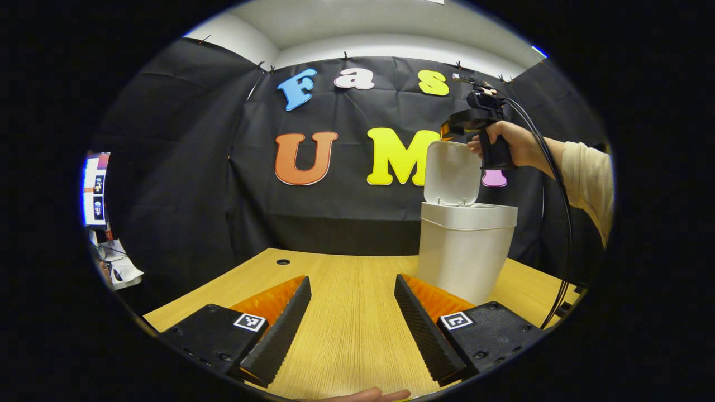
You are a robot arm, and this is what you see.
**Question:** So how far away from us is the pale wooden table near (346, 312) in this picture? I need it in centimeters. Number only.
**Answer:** 30.9

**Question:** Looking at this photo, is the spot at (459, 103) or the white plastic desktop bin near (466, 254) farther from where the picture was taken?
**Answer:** spot at (459, 103)

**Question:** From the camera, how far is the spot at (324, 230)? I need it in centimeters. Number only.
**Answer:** 71.0

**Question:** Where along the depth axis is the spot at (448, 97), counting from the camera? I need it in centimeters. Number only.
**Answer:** 70.1

